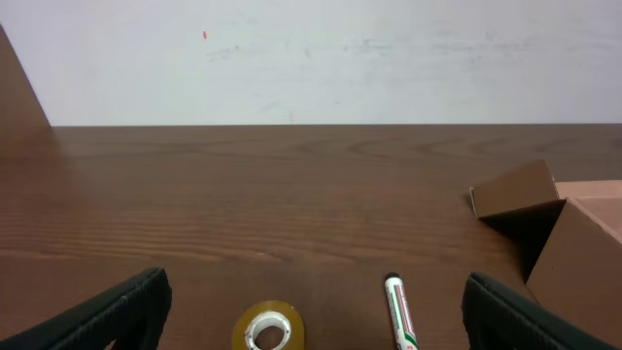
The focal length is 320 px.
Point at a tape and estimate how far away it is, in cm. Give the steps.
Pixel: (273, 312)
Opposite edges: (235, 325), (302, 325)
Apparent span = 302 - 235 = 67 px
Actual span ≈ 5.2 cm
Depth = focal length * actual span / apparent span = 320 * 5.2 / 67 = 24.8 cm
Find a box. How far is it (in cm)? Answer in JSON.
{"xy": [575, 276], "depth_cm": 22.3}
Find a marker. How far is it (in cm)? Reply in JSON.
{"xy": [394, 285], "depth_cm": 27.5}
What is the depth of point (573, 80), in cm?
53.3
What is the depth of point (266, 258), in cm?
32.6
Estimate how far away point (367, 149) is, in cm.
52.6
